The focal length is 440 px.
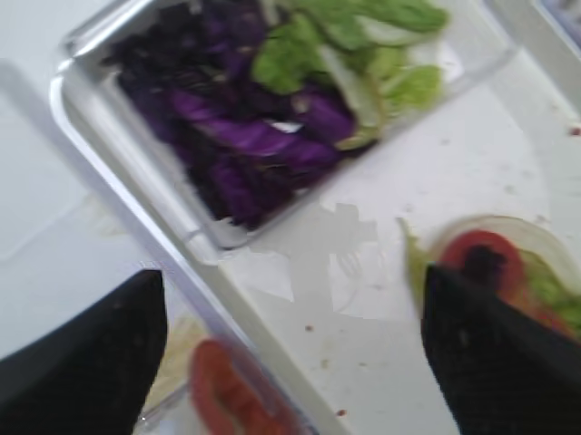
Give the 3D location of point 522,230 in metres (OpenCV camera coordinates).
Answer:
(0.131, 0.019, 0.255)

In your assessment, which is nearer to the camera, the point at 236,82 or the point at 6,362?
the point at 6,362

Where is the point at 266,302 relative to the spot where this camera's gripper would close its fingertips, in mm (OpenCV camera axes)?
(-16, 37, 153)

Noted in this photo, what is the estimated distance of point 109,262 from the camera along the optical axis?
0.277 metres

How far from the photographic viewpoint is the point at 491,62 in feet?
0.872

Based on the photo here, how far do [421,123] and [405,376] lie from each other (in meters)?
0.154

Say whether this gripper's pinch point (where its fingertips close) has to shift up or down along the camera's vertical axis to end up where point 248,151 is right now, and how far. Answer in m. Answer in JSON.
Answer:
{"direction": "up", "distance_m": 0.053}

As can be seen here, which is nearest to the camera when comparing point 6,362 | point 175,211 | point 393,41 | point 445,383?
point 6,362

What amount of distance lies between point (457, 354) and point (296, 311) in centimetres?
18.2

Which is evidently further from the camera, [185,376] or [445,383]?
[185,376]

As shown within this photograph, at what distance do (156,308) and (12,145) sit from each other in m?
0.222

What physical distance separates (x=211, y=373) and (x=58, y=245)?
126mm

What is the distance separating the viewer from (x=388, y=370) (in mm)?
273

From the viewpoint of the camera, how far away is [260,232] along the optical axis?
0.891 ft

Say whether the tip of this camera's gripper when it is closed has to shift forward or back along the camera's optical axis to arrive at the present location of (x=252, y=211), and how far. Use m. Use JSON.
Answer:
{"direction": "forward", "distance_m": 0.121}

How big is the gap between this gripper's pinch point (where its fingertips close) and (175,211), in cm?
12.7

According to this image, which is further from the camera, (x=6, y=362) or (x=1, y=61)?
(x=1, y=61)

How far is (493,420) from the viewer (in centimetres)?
8.3

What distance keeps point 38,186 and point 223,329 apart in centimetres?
14.4

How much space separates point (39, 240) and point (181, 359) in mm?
114

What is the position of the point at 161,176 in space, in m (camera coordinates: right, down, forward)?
(-0.079, -0.013, 0.270)

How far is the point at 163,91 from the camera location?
0.792ft

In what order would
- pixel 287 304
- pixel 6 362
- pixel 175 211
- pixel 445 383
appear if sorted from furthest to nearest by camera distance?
pixel 287 304 > pixel 175 211 > pixel 445 383 > pixel 6 362

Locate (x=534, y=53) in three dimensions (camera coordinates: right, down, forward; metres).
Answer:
(0.143, -0.085, 0.265)

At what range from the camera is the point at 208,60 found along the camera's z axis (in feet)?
0.804

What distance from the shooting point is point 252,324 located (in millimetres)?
267

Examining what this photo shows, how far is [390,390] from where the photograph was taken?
0.274m
